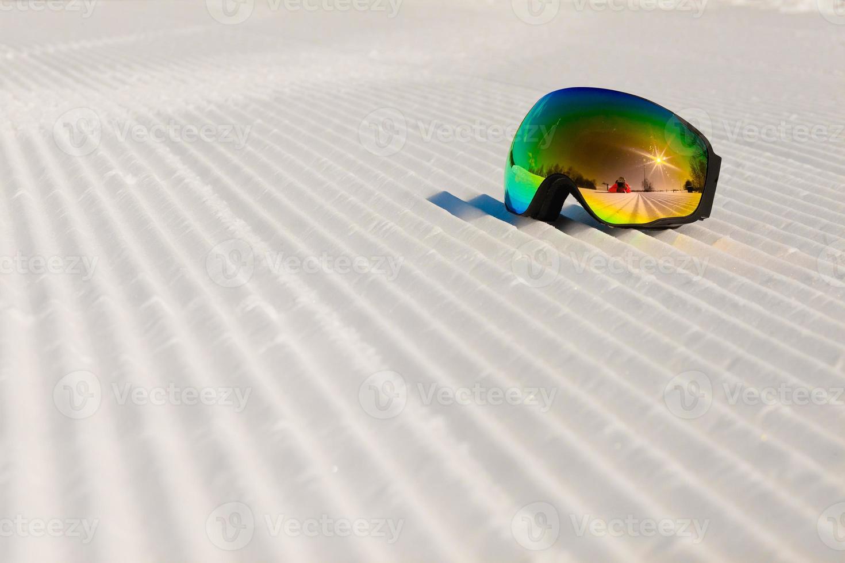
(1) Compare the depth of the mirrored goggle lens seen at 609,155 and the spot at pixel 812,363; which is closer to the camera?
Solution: spot at pixel 812,363
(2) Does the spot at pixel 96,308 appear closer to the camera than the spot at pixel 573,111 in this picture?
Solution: yes
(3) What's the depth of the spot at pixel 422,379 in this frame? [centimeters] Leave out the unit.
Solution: 68.9
